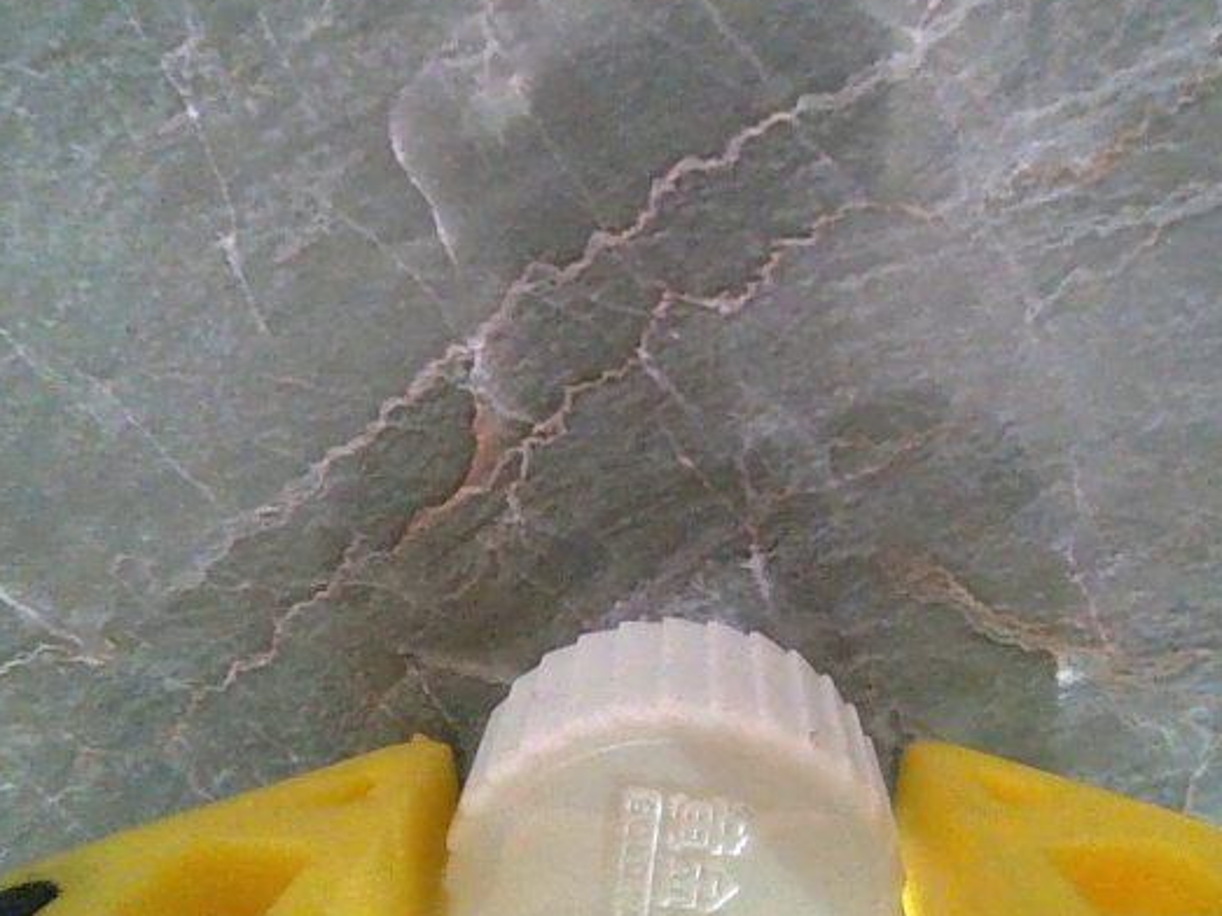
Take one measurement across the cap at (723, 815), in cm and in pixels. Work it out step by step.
True span ≈ 3.8 cm
Edges: (456, 815), (891, 815)
Span in pixels = 891 - 456 = 435 px
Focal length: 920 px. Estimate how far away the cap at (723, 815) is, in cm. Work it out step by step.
Depth = focal length · true span / span in pixels = 920 · 3.8 / 435 = 8.0 cm
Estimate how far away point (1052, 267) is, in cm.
7.7
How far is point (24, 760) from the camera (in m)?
0.096
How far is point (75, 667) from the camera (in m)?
0.092
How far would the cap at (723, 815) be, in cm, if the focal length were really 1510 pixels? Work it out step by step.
Depth = focal length · true span / span in pixels = 1510 · 3.8 / 435 = 13.2 cm
